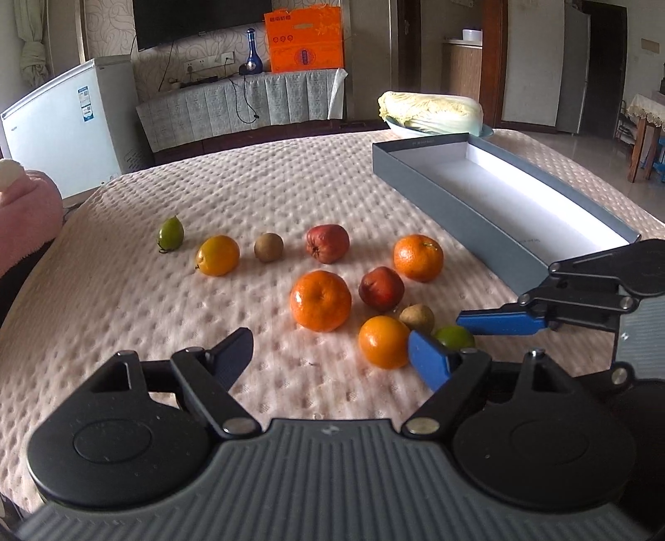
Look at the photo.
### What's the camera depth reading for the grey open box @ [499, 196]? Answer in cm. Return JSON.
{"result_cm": 34.1}

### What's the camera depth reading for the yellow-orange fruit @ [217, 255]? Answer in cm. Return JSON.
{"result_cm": 24.5}

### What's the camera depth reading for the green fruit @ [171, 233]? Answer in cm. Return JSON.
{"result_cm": 28.1}

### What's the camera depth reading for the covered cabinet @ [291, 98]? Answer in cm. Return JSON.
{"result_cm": 157.1}

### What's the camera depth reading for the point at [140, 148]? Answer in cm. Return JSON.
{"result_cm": 161.6}

